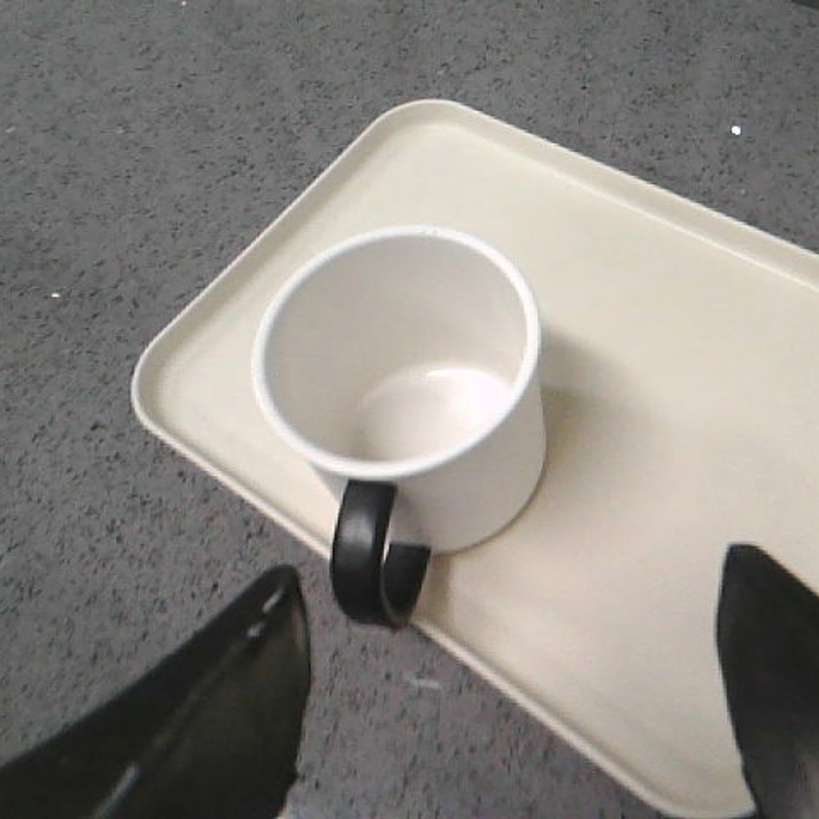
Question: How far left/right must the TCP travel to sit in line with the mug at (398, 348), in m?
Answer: 0.048 meters to the left

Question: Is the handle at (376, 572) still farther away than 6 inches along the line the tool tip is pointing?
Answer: No

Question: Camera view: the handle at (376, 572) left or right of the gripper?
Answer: Left

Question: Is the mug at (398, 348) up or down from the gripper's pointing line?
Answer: Down

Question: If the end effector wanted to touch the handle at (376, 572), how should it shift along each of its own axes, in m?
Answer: 0.043 meters to the left, then 0.070 meters down, then 0.120 meters forward

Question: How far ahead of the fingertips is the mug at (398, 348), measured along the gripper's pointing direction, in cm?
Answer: 22.9 centimeters

